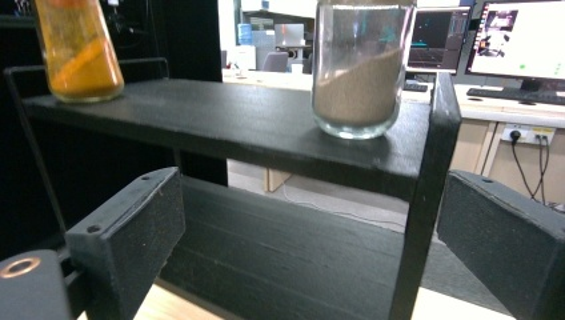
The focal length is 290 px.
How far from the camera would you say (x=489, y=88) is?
1.522 meters

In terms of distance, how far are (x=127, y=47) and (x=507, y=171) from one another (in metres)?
1.781

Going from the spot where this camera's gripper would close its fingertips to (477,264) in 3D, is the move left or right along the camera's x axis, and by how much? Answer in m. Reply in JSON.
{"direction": "right", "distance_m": 0.046}

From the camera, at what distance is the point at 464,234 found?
0.085m

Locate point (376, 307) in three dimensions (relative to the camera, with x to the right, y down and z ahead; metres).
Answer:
(0.080, 0.125, 0.245)

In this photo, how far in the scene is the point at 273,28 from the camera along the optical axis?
562.3cm

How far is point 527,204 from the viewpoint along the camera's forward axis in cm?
7.1

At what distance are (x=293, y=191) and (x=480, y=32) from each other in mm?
1309

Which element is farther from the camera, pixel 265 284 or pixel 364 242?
pixel 364 242

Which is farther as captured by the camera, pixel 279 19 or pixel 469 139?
pixel 279 19

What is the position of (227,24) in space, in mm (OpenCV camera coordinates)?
(-869, -2135, 4563)

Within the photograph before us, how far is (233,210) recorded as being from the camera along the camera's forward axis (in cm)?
38.1

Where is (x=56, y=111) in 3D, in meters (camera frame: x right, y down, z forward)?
(-0.195, -0.042, 0.249)

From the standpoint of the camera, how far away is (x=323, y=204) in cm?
169.4

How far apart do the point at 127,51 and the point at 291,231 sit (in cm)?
134.1

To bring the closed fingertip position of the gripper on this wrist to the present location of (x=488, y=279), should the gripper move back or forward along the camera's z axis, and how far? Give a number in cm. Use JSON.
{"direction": "back", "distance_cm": 3.6}

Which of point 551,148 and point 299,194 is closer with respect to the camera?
point 551,148

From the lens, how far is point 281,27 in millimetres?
5559

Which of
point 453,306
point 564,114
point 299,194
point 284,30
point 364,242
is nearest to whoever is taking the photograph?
point 364,242

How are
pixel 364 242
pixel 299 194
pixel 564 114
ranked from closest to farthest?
pixel 364 242, pixel 564 114, pixel 299 194

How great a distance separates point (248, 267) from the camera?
0.287m

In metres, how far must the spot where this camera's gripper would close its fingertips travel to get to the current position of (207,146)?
0.090

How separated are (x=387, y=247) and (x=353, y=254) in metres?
0.040

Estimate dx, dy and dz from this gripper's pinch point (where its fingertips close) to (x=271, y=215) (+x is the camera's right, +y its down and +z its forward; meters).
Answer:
(-0.023, 0.064, 0.259)

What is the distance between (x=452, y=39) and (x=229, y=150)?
187.8 centimetres

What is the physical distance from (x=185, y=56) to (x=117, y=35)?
0.294 m

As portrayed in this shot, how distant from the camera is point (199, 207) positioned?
39.0 cm
